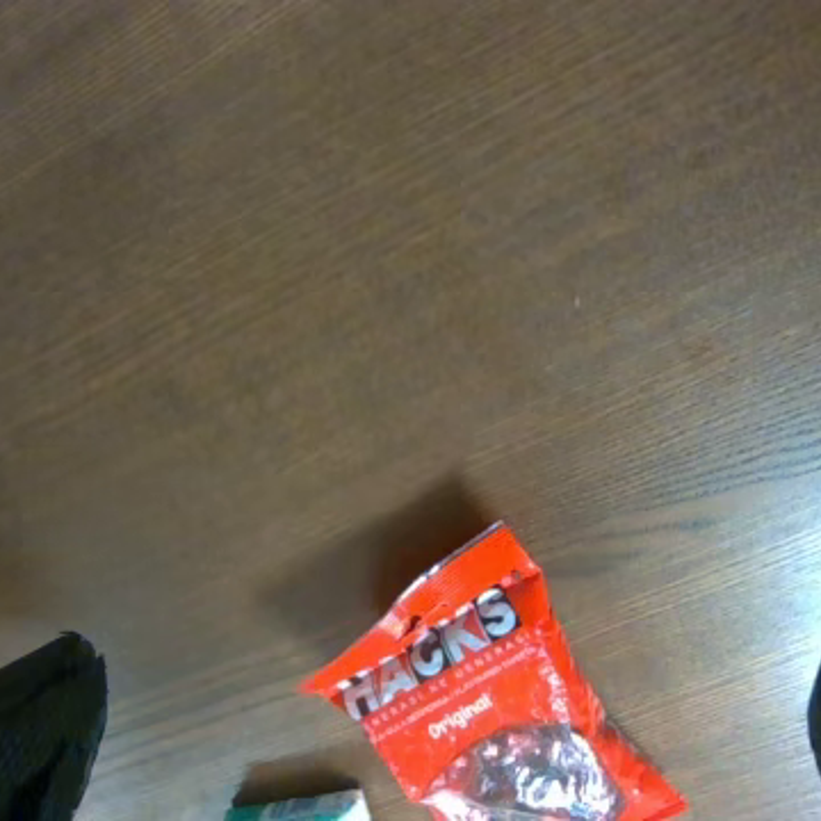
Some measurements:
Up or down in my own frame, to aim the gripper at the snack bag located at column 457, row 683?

Down.

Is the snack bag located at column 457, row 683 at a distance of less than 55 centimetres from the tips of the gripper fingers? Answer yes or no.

Yes.

